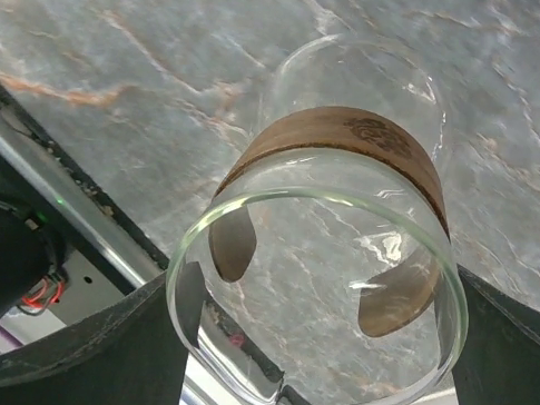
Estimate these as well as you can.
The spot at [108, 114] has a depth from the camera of 28 centimeters.
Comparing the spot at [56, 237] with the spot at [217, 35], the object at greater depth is the spot at [56, 237].
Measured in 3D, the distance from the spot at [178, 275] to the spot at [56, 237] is 23 centimeters.
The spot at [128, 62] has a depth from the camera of 26 centimeters.
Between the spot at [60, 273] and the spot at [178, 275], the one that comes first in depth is the spot at [178, 275].
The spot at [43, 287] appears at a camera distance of 35 centimeters.
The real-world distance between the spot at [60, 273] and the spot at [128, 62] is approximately 17 centimeters.
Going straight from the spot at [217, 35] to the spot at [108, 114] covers 8 centimeters.
